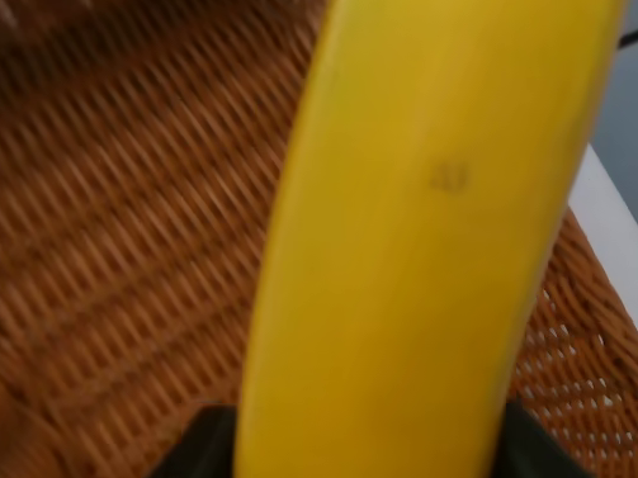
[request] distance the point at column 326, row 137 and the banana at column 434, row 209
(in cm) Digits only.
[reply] 1.3
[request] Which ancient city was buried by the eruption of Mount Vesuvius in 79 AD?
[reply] Pompeii was buried by that eruption, as was nearby Herculaneum.
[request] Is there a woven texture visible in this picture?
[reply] Yes, the brown surface has a woven pattern.
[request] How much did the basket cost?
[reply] I can't tell its price from the photo.
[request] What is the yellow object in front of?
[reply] The yellow object is in front of a brown woven basket.
